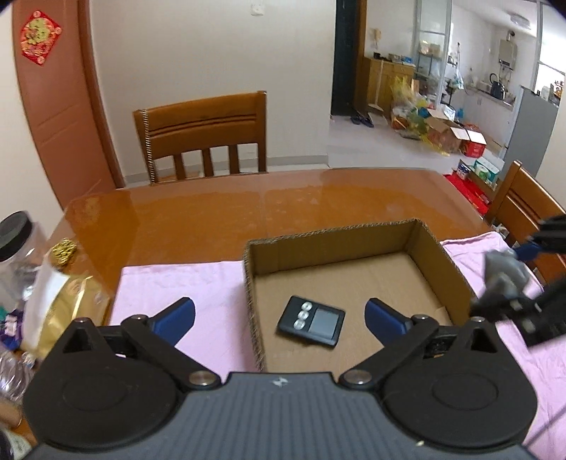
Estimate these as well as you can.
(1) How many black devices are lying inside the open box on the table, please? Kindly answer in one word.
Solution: One
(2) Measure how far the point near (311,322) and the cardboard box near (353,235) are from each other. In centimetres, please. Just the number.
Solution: 12.6
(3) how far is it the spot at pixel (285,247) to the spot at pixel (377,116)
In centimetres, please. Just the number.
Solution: 363.9
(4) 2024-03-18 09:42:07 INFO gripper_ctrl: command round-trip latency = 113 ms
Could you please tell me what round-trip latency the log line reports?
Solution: 113 ms
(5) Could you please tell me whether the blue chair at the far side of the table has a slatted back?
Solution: Yes, but it's brown, not blue.
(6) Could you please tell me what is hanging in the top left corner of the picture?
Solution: It is a red diamond-shaped decoration with gold markings.
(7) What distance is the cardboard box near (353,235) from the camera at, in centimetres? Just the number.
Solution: 33.3
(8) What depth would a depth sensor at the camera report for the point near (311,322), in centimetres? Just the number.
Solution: 27.9
